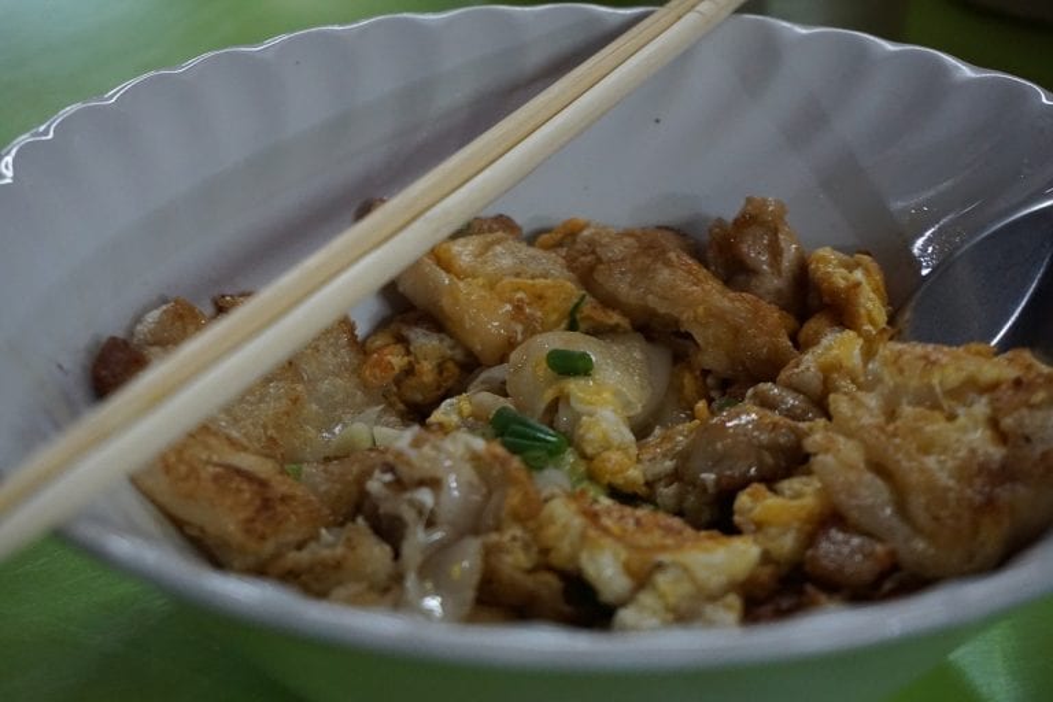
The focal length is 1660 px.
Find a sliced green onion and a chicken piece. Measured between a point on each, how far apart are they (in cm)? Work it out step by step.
Sliced green onion: at (527, 438), depth ~ 30.5 cm
Chicken piece: at (682, 298), depth ~ 33.6 cm
Difference across the image ~ 4.1 cm
Depth difference = 33.6 - 30.5 = 3.1 cm
Total distance = sqrt(difference across the image**2 + depth difference**2) = sqrt(4.1**2 + 3.1**2) = 5.1 cm
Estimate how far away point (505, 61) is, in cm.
38.3
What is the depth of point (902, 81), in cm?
37.1
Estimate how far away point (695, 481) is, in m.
0.295
